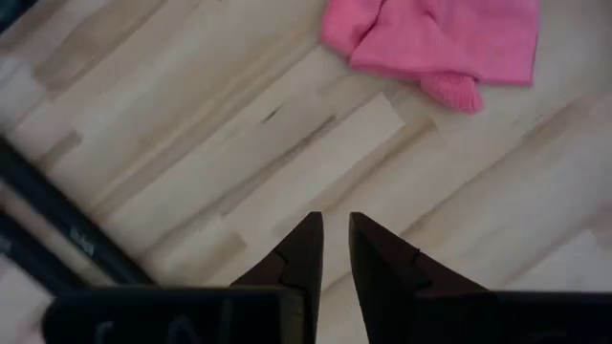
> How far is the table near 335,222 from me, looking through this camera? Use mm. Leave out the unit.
334
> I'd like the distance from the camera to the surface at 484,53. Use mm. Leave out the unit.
298
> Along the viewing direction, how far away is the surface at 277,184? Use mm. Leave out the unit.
321
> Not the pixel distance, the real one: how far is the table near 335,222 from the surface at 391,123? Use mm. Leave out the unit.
119
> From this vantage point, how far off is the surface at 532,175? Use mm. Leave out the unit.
340
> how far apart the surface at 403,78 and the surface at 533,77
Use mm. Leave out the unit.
140
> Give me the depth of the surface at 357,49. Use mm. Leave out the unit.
276
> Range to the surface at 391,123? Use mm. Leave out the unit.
317
